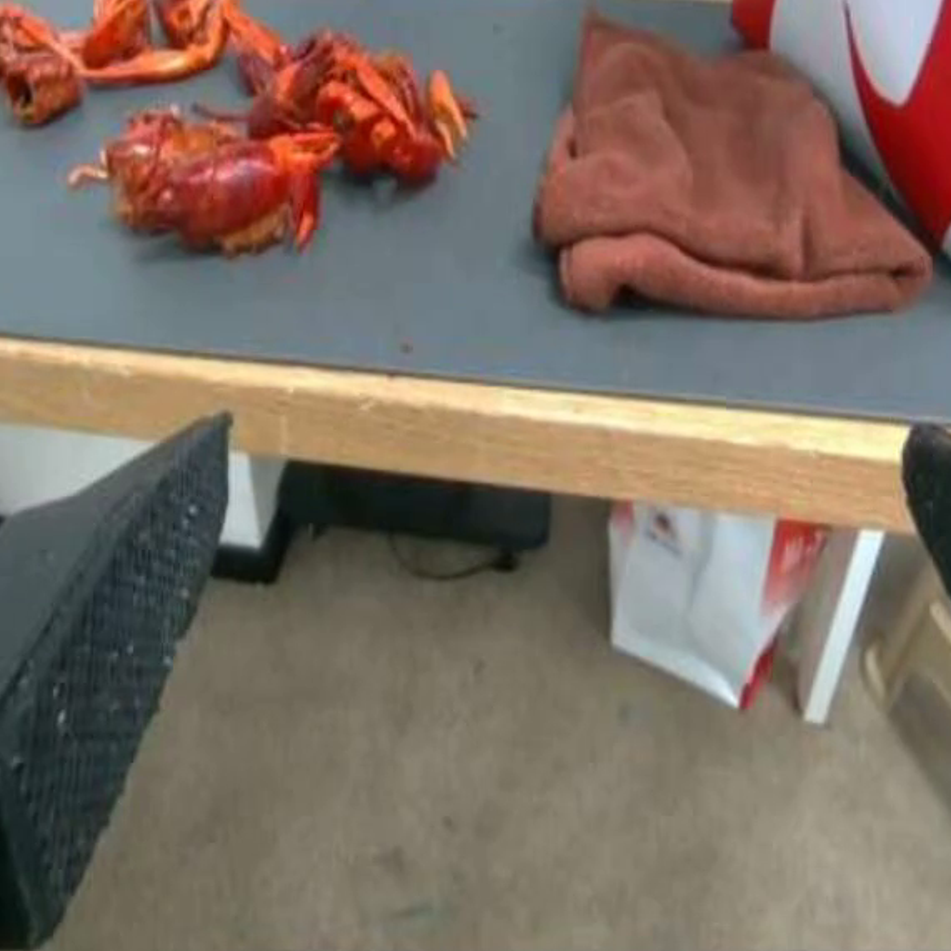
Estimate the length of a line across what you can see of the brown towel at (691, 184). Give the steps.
Physical span ≈ 14.5 cm
Edges: (550, 153), (908, 232)
Apparent span = sqrt((908 - 550)^2 + (232 - 153)^2) = 367 px
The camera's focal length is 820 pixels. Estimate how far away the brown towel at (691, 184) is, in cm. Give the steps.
Distance = focal length * physical span / apparent span = 820 * 14.5 / 367 = 32.4 cm
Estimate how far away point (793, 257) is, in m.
0.286
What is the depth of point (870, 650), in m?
1.221
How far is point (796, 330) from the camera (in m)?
0.285
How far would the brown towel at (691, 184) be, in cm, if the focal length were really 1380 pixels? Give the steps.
Distance = focal length * physical span / apparent span = 1380 * 14.5 / 367 = 54.5 cm
